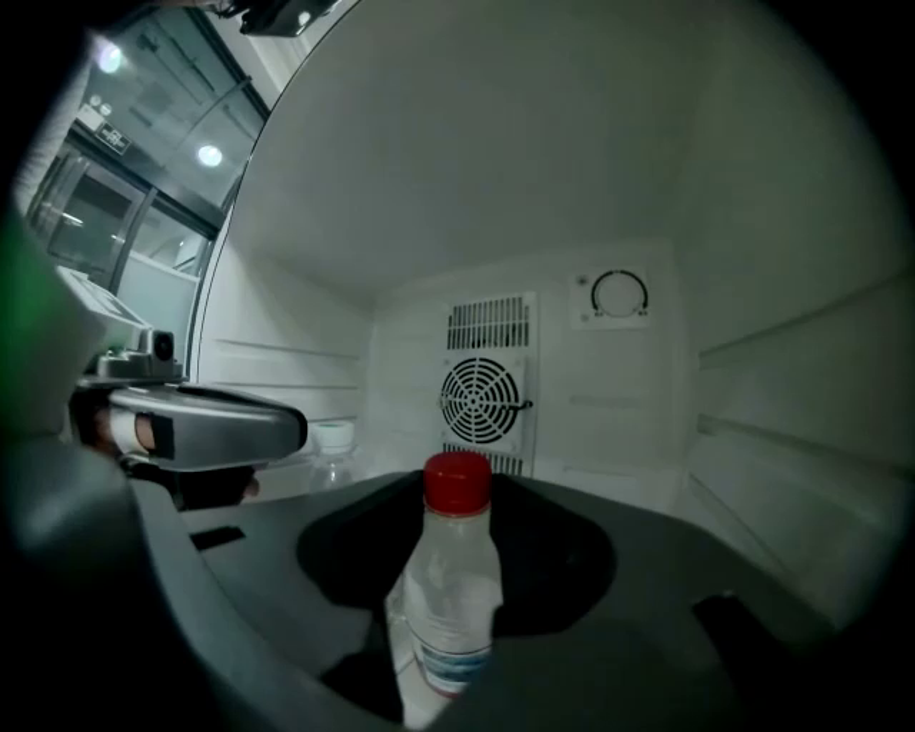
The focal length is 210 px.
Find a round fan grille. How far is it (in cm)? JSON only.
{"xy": [478, 389], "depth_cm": 19.4}
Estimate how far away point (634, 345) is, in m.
0.138
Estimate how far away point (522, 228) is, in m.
0.140
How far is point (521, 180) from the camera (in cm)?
10.0
